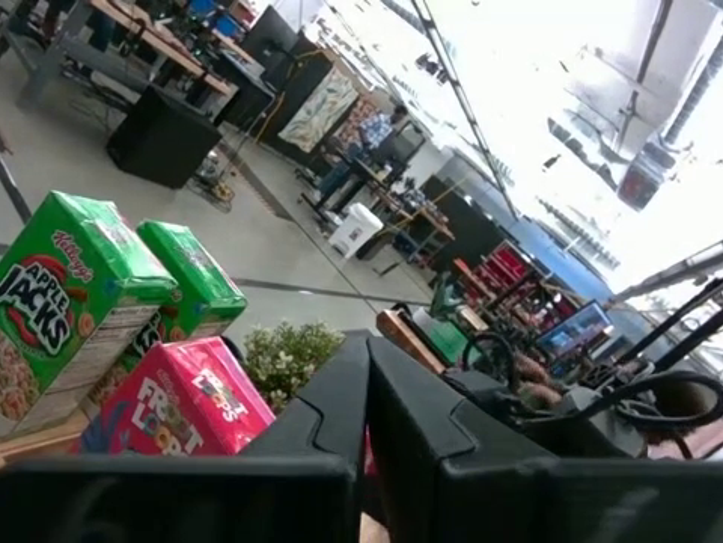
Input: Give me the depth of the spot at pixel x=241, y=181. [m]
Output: roughly 5.143 m
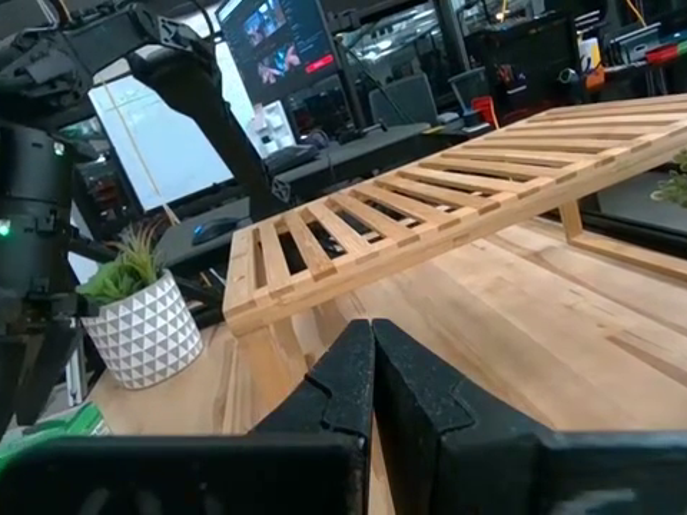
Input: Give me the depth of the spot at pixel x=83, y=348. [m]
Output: roughly 0.685 m
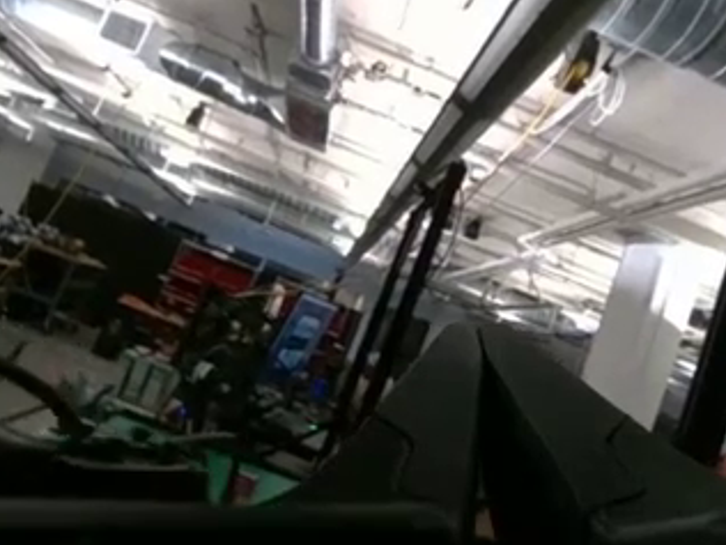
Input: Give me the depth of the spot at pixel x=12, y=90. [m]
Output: roughly 5.575 m
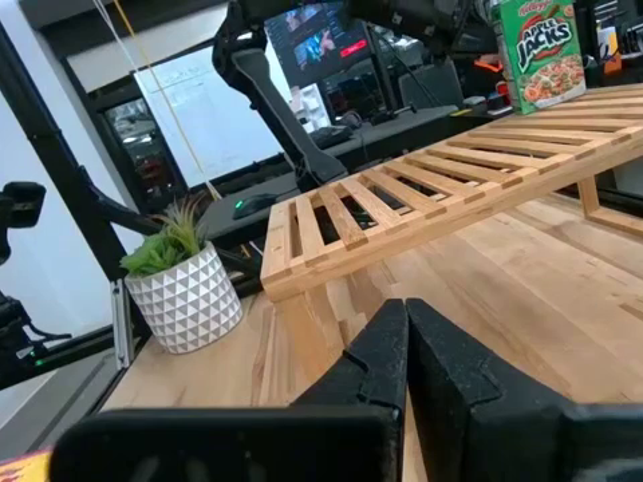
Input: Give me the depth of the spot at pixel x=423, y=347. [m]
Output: roughly 0.080 m
